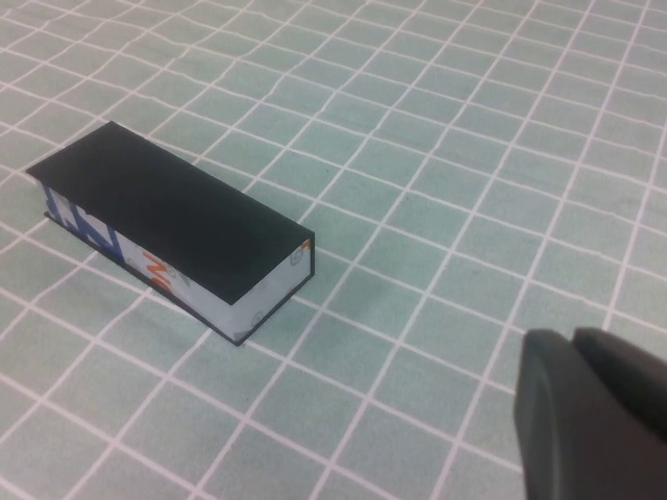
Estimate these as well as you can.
the spot at (286, 369) z distance from camera: 341 mm
farther from camera (the spot at (607, 461) vs the spot at (323, 325)): The spot at (323, 325)
camera-to-spot at (420, 354) distance: 348 mm
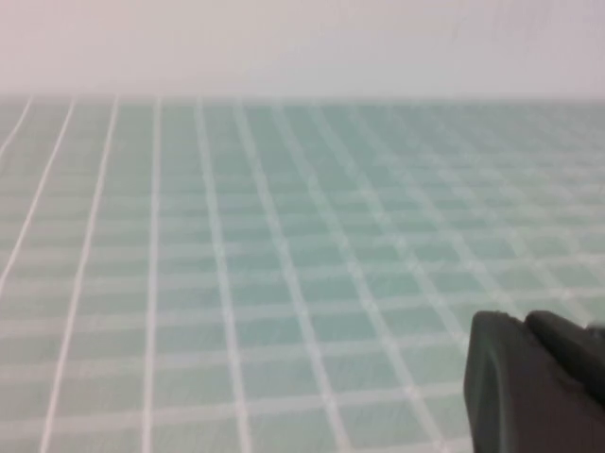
the spot at (280, 106) z distance from camera: 626 mm
farther from camera (the spot at (95, 319) vs the spot at (245, 247)): The spot at (245, 247)
camera-to-spot at (56, 313) distance: 330 mm
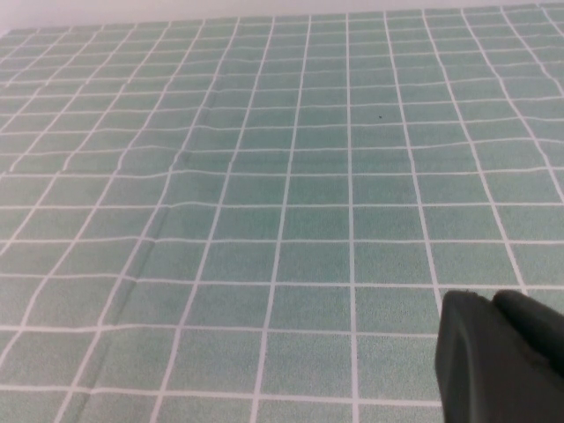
the spot at (179, 263) z distance from camera: 322 mm
farther from camera (the spot at (300, 341) vs the spot at (508, 374)): The spot at (300, 341)
camera-to-spot at (15, 160) distance: 445 mm
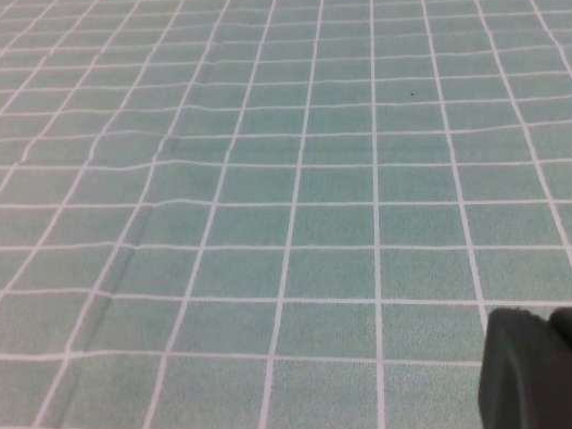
the spot at (152, 323) z distance from camera: 297 mm
farther from camera (the spot at (555, 164) vs the spot at (523, 24)): The spot at (523, 24)
camera-to-spot at (139, 330) distance: 294 mm
